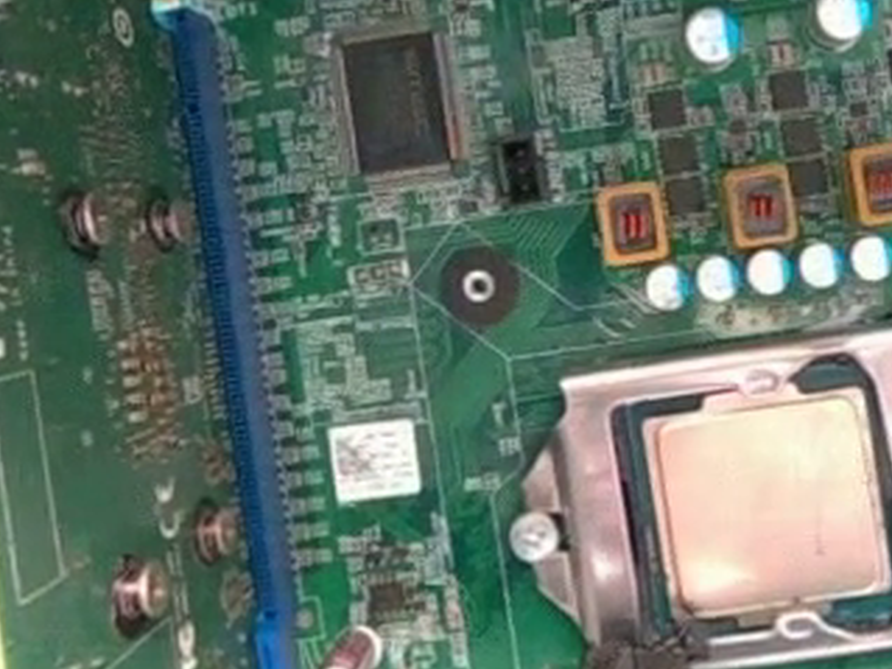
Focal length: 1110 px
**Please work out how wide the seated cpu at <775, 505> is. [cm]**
3.2 cm

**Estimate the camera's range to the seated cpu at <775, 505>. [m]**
0.159 m

